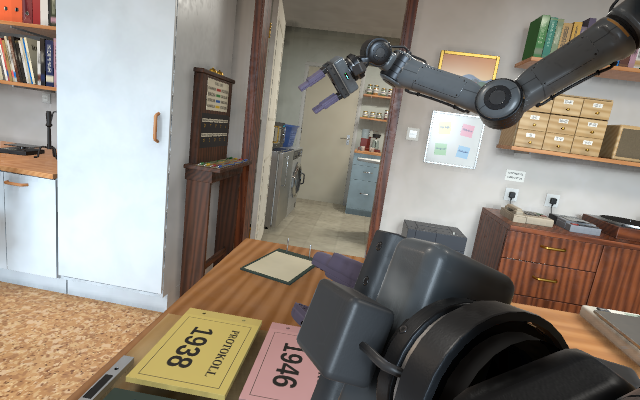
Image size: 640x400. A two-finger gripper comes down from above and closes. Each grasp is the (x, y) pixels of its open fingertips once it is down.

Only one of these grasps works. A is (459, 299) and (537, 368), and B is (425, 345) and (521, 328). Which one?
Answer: A

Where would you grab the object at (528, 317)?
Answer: [[437, 302], [536, 376]]

